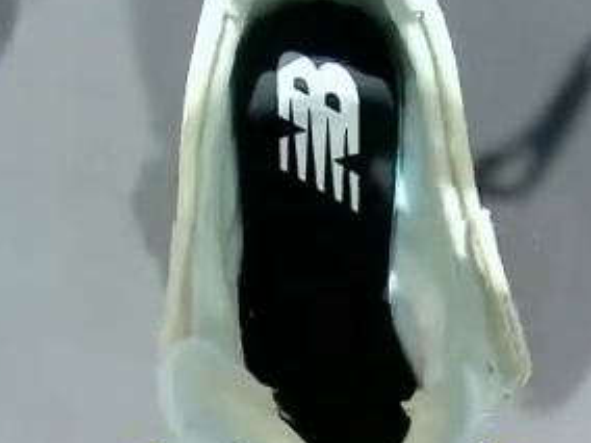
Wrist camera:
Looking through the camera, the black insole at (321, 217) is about 16.4 centimeters away.
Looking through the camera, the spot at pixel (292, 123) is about 15.8 centimeters away.
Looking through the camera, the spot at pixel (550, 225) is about 19.7 centimeters away.
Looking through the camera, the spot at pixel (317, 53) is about 15.1 centimeters away.
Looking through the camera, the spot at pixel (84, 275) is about 21.1 centimeters away.
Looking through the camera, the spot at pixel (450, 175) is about 11.1 centimeters away.
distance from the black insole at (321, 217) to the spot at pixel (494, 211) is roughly 9.2 centimeters
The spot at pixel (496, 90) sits 19.2 centimeters from the camera.
